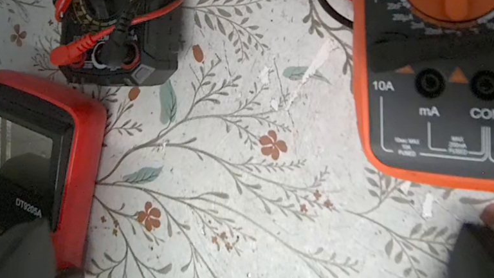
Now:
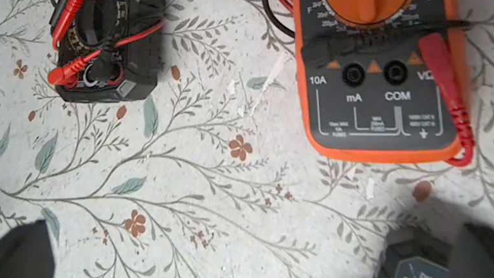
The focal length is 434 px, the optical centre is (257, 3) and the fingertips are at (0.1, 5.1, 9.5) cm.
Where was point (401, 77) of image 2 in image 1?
[493, 92]
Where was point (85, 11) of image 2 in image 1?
out of view
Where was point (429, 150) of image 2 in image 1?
out of view
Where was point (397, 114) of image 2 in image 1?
[485, 136]
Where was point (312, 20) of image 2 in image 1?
[380, 11]
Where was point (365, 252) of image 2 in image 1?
[417, 275]
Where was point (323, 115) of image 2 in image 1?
[387, 128]
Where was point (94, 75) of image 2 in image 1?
[106, 57]
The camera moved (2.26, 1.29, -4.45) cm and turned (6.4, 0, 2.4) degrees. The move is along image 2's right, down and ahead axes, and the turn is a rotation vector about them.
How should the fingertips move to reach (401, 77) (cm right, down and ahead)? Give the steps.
Same point in image 1: (493, 92)
Lens distortion: small
Without the rotation = (493, 92) rotated by (-6.4, 0, -2.4) degrees = (504, 133)
Shift in x = 504 - 401 = 103 px
Pixels from centre = 504 - 257 = 247 px
Depth = (focal length * move right - pixels from centre * move ahead) / shift = (434 * 2.26 - 247 * (-4.45)) / 103 = (980.84 - (-1099.15)) / 103 = 2079.99 / 103 = 20.2 cm
Right of the camera ≈ 6.8 cm
Down from the camera ≈ 3.2 cm
Offset = (right, down, depth) - fingertips = (6.8, 3.2, 20.2) - (0.1, 5.1, 9.5) = (6.7, -1.9, 10.7) cm
Between the fingers? no
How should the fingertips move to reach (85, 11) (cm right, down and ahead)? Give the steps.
Same point in image 1: out of view, so can't triangulate
Estimated depth ≈ 28.3 cm
Right of the camera = (x - centre x) * depth / focal length = (85 - 257) * 28.3 / 434 = -11.2 cm
Down from the camera = (y - centre y) * depth / focal length = (11 - 3) * 28.3 / 434 = 0.5 cm
Offset = (right, down, depth) - fingertips = (-11.2, 0.5, 28.3) - (0.1, 5.1, 9.5) = (-11.3, -4.6, 18.8) cm
Between the fingers? no
